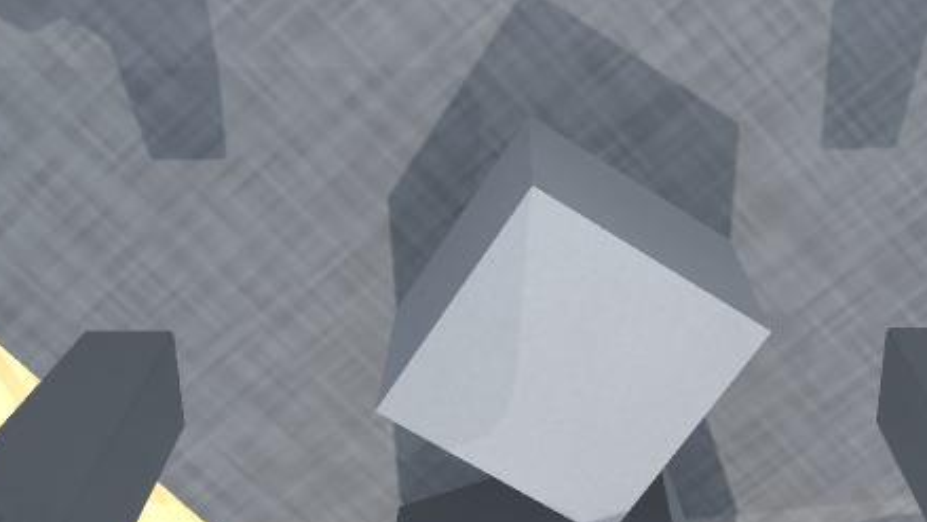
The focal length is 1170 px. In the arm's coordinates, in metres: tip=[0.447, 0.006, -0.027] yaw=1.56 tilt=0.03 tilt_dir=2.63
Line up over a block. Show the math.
Block: at (569, 330)
Where the gripper would land: (529, 349)
Gap right in the image ~ 0.004 m
Gap up in the image ~ 0.002 m
Image right, in the arm's axes = (cos(yaw), sin(yaw)) = (cos(1.56), sin(1.56)) = (0.011, 1.000)
Image up, in the arm's axes = (-sin(yaw), cos(yaw)) = (-1.000, 0.011)
Move = gap right * image right + gap up * image up = 0.004 * (0.011, 1.000) + 0.002 * (-1.000, 0.011) = (-0.002, 0.004) m
New position = tip + move = (0.447, 0.006) + (-0.002, 0.004) = (0.445, 0.010) m
Length of the move = sqrt((-0.002)**2 + 0.004**2) = 0.004 m
Lined up before the move (within 0.02 m)? 0.004 < 0.02, so yes
